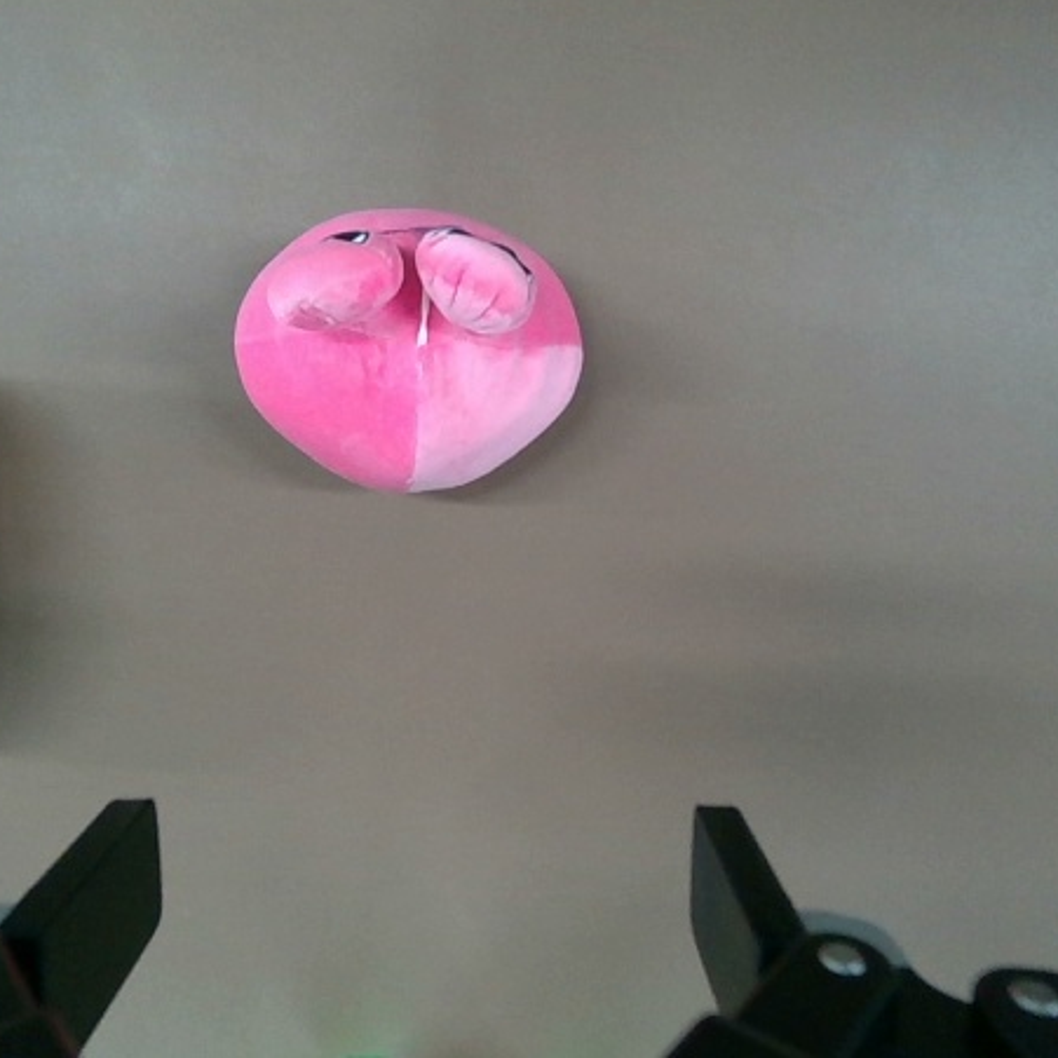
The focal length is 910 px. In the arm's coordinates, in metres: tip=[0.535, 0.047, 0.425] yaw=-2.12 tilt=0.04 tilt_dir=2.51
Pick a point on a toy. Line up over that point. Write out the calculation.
Toy: at (407, 353)
Going straight down, the gripper lands at: (475, 486)
Offset right in the image ≈ -0.028 m
Offset up in the image ≈ 0.085 m
Image right, in the arm's axes = (cos(yaw), sin(yaw)) = (cos(-2.12), sin(-2.12)) = (-0.522, -0.853)
Image up, in the arm's axes = (-sin(yaw), cos(yaw)) = (0.853, -0.522)
Move = offset right × image right + offset up × image up = -0.028 × (-0.522, -0.853) + 0.085 × (0.853, -0.522) = (0.087, -0.020) m
Goal = tip + move = (0.535, 0.047) + (0.087, -0.020) = (0.622, 0.027) m
Length of the move = √(0.087² + (-0.020)²) = 0.089 m
Lined up before the move (within 0.02 m)? 0.089 ≥ 0.02, so no
